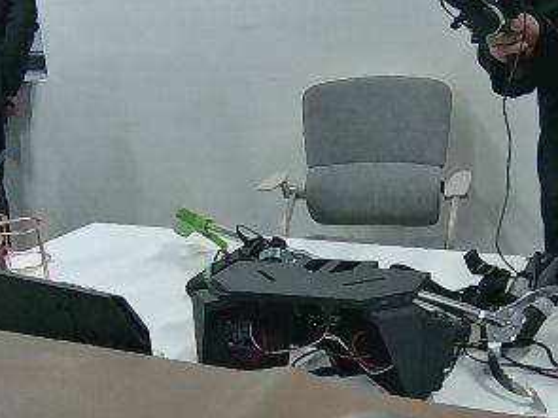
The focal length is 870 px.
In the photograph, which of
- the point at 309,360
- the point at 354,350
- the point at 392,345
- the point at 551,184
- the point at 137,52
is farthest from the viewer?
the point at 137,52

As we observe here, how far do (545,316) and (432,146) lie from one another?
62.02 inches

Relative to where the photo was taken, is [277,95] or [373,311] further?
[277,95]

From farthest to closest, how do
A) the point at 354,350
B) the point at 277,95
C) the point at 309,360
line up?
the point at 277,95, the point at 309,360, the point at 354,350

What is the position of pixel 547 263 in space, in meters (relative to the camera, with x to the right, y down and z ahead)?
(0.327, 0.067, 1.060)

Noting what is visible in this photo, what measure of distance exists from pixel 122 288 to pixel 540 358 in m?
0.67

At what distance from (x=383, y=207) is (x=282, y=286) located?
5.323ft

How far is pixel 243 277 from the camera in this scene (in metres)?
1.01

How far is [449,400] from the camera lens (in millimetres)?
946

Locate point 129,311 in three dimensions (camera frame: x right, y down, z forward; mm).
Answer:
(-156, 107, 911)

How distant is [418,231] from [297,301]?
1.75 m

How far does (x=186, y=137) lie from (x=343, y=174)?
70.6 cm

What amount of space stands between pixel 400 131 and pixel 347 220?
303mm

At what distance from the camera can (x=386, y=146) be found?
2.60 m

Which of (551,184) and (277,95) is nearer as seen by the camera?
(551,184)

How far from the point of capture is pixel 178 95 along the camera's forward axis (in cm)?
303.5

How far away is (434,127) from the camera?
8.395 feet

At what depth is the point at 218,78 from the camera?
294.9cm

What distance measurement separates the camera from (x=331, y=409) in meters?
0.73

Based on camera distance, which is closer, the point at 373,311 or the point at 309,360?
the point at 373,311

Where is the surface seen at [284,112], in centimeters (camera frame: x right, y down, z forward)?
(1.9, -31.0, 287.8)

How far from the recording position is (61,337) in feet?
3.19

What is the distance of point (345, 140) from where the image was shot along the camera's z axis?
2613 millimetres
